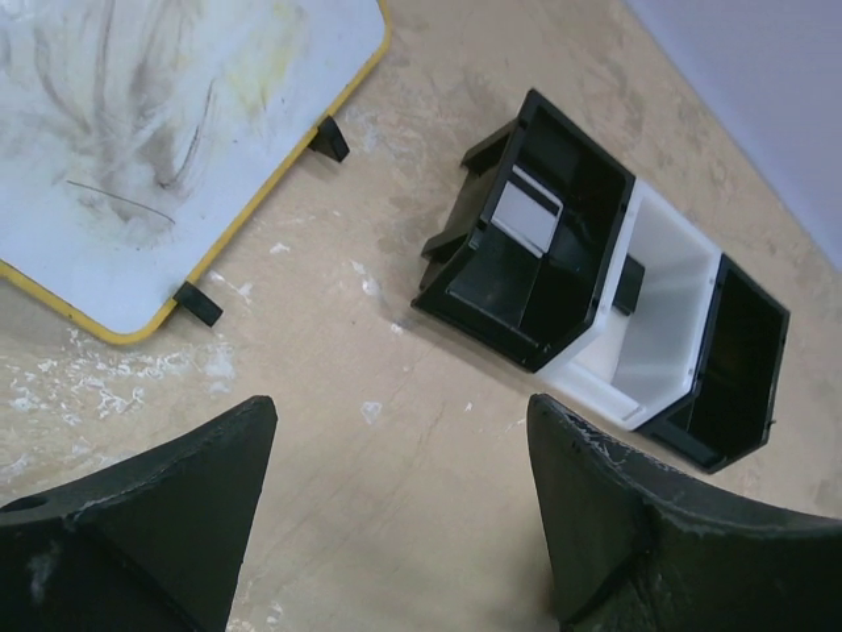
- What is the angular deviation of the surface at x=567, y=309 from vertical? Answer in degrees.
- about 1 deg
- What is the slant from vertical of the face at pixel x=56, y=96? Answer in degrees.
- about 56 deg
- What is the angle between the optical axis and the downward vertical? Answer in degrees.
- about 28 deg
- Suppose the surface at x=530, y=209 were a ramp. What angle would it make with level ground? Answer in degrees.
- about 5 deg
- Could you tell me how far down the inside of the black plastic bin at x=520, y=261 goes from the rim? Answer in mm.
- about 76 millimeters
